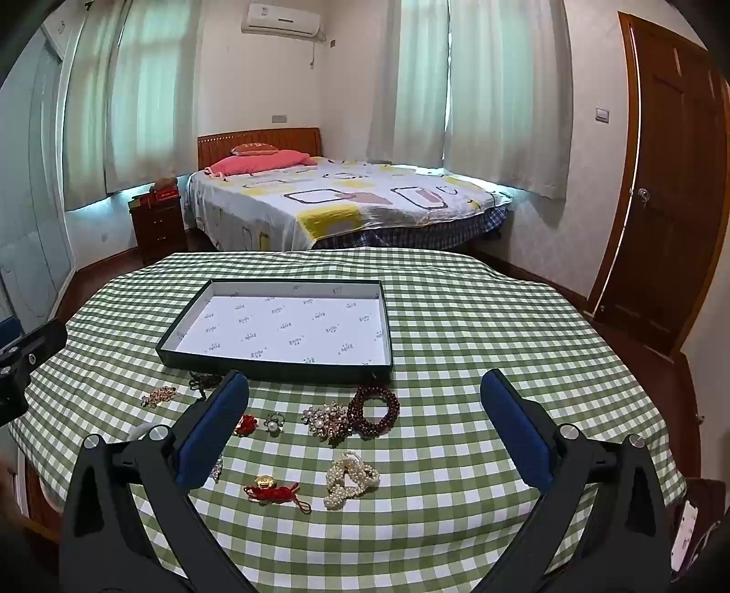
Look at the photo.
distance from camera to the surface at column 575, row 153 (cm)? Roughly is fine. 115 centimetres
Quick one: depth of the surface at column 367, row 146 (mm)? 2281 millimetres
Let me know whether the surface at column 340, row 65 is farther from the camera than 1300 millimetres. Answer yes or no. Yes
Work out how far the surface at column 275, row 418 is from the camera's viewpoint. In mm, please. 270 millimetres
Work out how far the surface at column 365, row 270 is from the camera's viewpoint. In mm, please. 603 millimetres
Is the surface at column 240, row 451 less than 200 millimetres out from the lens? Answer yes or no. No
